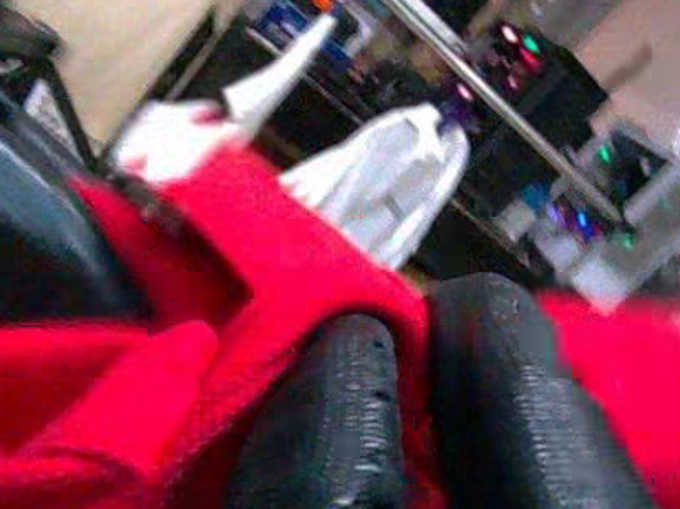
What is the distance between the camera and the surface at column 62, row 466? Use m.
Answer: ~0.06 meters
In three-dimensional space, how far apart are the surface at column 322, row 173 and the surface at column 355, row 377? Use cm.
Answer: ~85 centimeters
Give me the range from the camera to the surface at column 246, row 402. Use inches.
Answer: ~3 inches
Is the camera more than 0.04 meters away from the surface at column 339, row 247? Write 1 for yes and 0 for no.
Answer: 1
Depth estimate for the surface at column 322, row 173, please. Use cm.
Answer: ~91 centimeters
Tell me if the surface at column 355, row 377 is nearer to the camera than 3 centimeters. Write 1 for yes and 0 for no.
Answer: 0
